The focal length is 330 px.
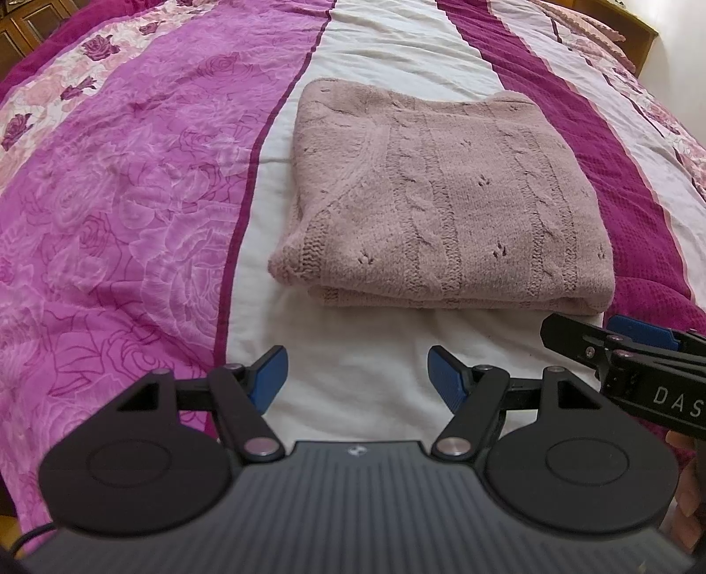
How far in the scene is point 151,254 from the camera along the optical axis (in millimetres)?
203

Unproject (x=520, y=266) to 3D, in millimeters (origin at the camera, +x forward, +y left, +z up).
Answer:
(169, -91, 2)

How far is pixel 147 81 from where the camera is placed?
0.379m

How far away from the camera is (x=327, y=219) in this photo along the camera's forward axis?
0.522 ft

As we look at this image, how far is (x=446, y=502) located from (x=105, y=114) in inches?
21.43

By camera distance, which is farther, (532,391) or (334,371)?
(334,371)

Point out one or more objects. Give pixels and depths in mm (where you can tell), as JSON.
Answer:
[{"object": "bedspread", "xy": [133, 186], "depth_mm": 234}, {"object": "dusty-pink cable-knit sweater", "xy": [446, 199]}]

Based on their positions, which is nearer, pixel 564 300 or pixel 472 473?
pixel 472 473

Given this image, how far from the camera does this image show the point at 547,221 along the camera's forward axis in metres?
0.174

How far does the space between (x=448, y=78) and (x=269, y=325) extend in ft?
1.317

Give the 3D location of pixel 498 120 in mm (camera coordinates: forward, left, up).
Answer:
(232, -115, 124)

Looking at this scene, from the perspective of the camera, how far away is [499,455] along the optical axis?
0.176 ft

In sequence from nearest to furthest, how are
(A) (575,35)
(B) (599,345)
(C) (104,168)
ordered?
1. (B) (599,345)
2. (C) (104,168)
3. (A) (575,35)

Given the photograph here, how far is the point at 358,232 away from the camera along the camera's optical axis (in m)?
0.168

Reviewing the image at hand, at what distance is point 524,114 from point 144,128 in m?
0.410

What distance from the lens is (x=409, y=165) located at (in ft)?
0.668

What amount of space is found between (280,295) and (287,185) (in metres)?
0.092

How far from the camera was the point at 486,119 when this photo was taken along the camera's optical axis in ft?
0.781
